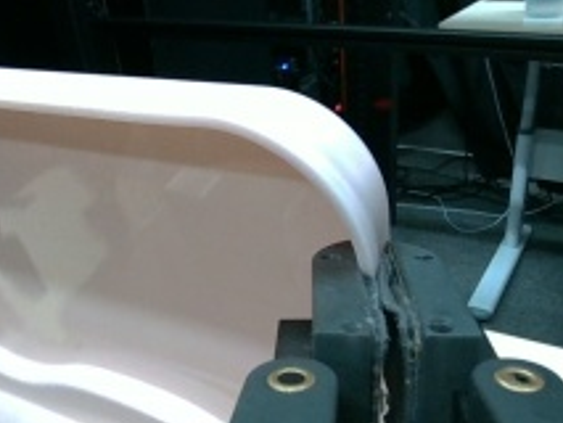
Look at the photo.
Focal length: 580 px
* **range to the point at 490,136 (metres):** 2.0
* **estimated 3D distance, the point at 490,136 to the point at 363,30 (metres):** 1.0
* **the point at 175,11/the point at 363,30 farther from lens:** point at 175,11
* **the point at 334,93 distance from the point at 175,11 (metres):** 0.7
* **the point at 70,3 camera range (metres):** 1.4
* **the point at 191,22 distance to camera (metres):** 1.3
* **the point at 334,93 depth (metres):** 2.1
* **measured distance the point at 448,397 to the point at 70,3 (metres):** 1.5
